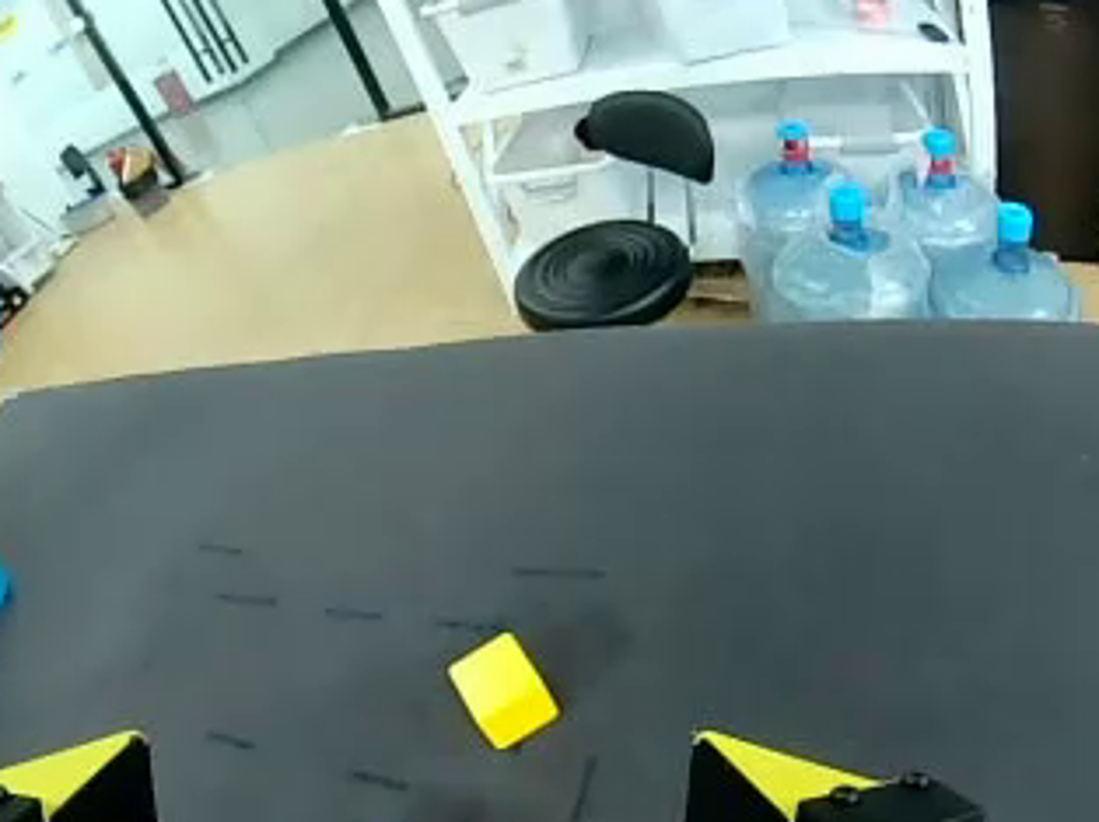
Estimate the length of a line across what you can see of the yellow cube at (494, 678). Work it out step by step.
True span ~ 4.0 cm
Edge pixels: (476, 649), (528, 732)
Span in the image = sqrt((528 - 476)**2 + (732 - 649)**2) = 98 px
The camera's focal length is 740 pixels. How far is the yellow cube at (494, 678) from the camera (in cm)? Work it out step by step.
Depth = focal length * true span / span in the image = 740 * 4.0 / 98 = 30.2 cm
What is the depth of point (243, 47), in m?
3.310
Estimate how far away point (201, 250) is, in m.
3.147
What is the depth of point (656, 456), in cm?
36.9
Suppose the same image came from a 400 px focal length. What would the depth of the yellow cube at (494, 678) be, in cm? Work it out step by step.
Depth = focal length * true span / span in the image = 400 * 4.0 / 98 = 16.3 cm
